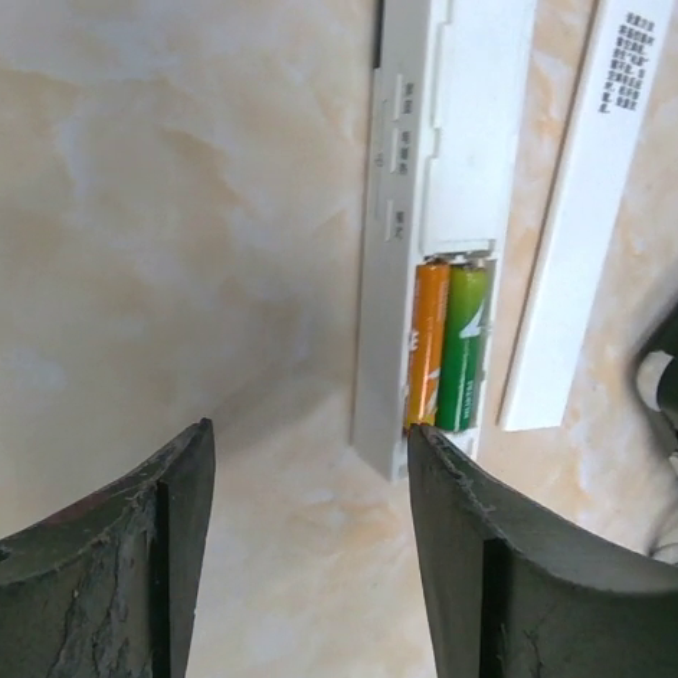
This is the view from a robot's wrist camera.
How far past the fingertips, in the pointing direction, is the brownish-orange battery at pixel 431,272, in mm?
Approximately 26mm.
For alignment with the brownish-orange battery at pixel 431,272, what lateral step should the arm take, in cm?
Right: 2.8cm.
